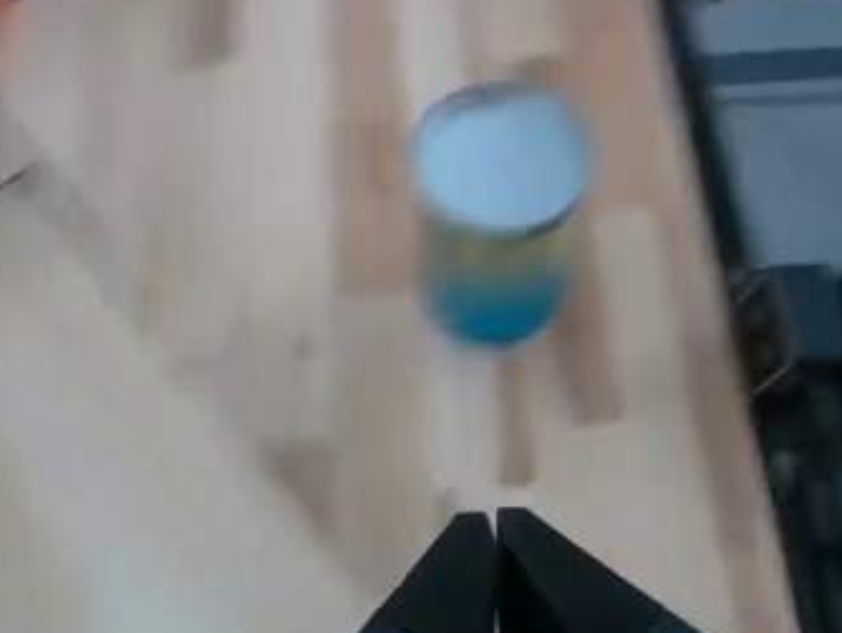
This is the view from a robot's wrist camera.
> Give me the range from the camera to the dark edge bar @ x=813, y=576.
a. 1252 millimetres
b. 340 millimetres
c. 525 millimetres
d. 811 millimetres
b
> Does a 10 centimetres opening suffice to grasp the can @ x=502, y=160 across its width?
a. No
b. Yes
b
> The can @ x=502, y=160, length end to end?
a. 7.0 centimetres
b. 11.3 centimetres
b
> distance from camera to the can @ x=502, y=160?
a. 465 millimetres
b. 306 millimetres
b
